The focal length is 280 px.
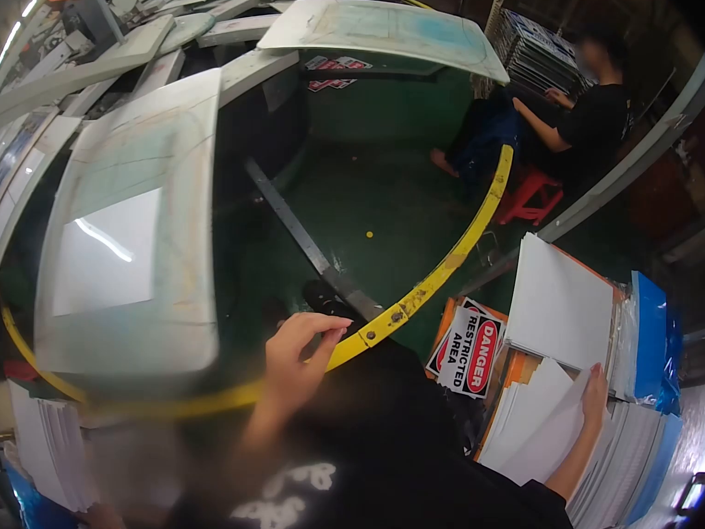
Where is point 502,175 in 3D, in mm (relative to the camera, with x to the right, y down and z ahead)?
(454, -265, 733)

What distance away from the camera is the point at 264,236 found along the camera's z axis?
124.2 cm

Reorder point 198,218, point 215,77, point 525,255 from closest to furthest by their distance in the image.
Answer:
point 198,218 < point 525,255 < point 215,77

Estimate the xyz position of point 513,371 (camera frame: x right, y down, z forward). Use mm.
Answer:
(343, 219, 495)

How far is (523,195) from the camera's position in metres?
1.269

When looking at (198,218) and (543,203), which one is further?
(543,203)

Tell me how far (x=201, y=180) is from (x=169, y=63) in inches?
29.00

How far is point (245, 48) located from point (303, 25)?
1.021 metres

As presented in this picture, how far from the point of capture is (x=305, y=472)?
22.6 cm

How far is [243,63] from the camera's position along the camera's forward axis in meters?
0.729

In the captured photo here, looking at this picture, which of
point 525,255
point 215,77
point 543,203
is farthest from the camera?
point 543,203

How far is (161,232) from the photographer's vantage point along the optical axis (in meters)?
0.455

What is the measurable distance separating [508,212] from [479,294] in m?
0.530

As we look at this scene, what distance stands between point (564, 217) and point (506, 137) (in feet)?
1.517

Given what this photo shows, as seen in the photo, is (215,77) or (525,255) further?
(215,77)

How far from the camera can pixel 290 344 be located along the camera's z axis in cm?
25.7

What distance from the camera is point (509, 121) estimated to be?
81.2cm

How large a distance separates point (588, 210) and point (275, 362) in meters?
0.606

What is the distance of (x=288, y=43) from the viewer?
2.254 feet

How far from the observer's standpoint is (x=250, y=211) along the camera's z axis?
3.783 ft

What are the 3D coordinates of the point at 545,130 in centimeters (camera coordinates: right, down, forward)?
(74.8, -50.2, 80.3)

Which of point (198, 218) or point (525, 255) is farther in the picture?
point (525, 255)

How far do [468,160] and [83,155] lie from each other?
1424 millimetres
